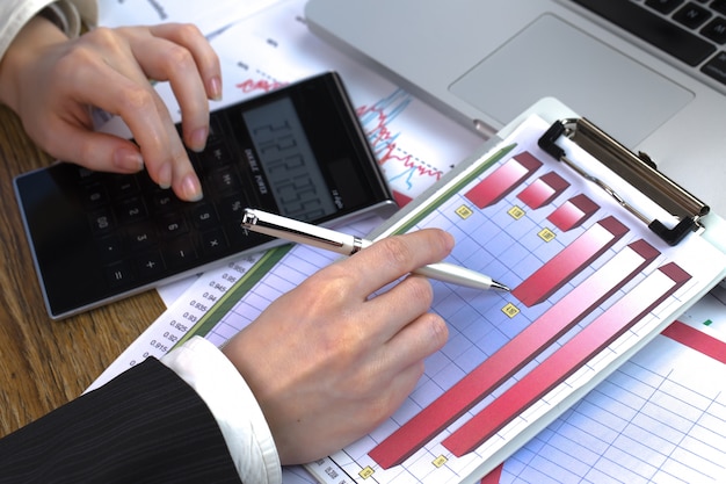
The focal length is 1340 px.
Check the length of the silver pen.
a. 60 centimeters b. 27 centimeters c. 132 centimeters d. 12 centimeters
d. 12 centimeters
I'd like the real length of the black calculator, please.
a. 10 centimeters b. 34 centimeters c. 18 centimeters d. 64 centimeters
c. 18 centimeters
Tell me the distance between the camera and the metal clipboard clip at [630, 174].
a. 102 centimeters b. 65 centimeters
b. 65 centimeters
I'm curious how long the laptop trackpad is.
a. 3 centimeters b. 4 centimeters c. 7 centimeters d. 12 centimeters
d. 12 centimeters
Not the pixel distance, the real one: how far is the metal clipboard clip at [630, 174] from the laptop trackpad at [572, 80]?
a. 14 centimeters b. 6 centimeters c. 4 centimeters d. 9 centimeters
d. 9 centimeters
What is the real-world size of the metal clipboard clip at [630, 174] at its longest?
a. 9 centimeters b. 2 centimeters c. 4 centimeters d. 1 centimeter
a. 9 centimeters
